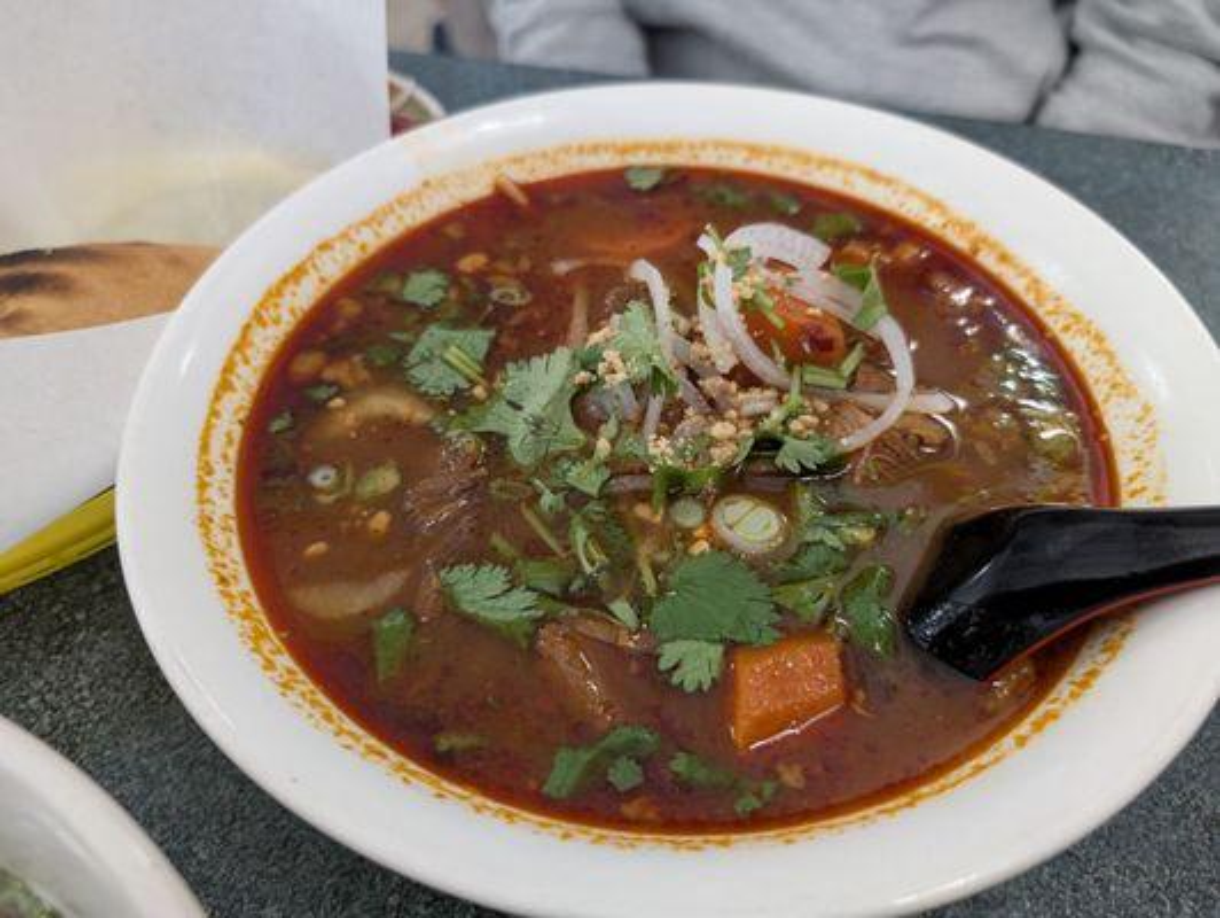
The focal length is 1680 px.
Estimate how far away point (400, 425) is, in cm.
37.6
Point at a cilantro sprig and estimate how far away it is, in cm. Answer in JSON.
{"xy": [709, 618], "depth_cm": 33.3}
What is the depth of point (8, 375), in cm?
36.0
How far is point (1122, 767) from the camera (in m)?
0.290
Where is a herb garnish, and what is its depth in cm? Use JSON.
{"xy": [533, 409], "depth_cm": 36.5}
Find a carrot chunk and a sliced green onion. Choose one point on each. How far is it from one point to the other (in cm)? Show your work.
Carrot chunk: pixel (783, 687), depth ≈ 32.5 cm
Sliced green onion: pixel (748, 524), depth ≈ 35.2 cm
Offset in the image plane ≈ 3.1 cm
Depth offset = 35.2 - 32.5 = 2.7 cm
Straight-line distance = √(offset in the image plane² + depth offset²) = √(3.1² + 2.7²) = 4.1 cm
